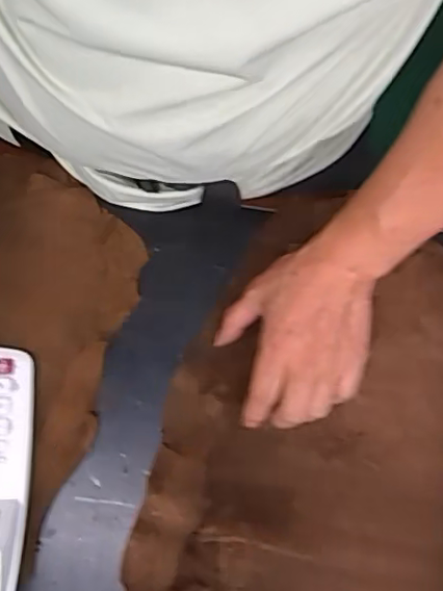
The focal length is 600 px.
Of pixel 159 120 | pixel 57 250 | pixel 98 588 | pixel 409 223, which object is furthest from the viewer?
pixel 57 250

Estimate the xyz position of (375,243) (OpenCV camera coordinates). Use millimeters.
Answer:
(103, -36, 422)

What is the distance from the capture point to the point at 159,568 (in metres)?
0.486

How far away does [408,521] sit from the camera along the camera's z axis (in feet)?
1.615

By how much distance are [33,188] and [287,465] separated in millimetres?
335

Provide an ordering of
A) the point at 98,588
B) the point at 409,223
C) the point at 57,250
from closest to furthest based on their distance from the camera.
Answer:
the point at 409,223, the point at 98,588, the point at 57,250

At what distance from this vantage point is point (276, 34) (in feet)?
0.906

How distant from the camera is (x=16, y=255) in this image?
531 millimetres

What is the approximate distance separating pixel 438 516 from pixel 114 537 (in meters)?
0.254

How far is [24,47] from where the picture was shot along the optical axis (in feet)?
0.981

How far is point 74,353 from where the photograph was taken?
0.512m

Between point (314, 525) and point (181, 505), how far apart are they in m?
0.107

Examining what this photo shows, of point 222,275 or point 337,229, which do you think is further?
point 222,275

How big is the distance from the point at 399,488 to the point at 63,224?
0.362 m

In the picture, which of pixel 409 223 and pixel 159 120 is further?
pixel 409 223

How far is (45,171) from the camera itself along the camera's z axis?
0.550 meters

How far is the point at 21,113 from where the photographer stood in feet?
1.297

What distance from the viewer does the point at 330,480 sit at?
1.664 feet

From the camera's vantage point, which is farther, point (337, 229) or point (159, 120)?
point (337, 229)

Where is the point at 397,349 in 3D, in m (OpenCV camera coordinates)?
(0.150, 0.045, 0.543)

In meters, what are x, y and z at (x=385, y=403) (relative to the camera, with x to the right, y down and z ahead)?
(0.134, 0.089, 0.526)

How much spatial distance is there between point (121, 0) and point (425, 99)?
210 millimetres

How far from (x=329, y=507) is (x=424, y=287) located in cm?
20.9
